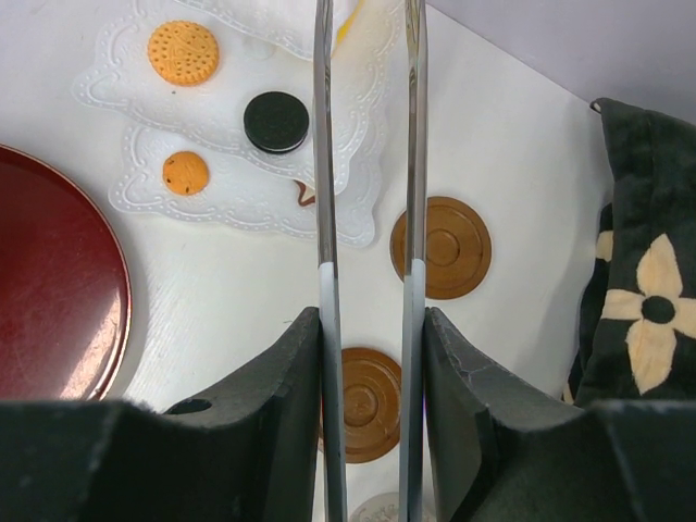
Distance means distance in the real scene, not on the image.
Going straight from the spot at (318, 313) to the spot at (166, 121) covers 259 millimeters.
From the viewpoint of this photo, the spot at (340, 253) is 480 millimeters away.
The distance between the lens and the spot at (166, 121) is 337 millimeters.
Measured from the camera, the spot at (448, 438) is 92 millimeters away.
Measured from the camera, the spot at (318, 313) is 135 millimeters away.
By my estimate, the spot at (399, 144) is 506 millimeters from the camera.
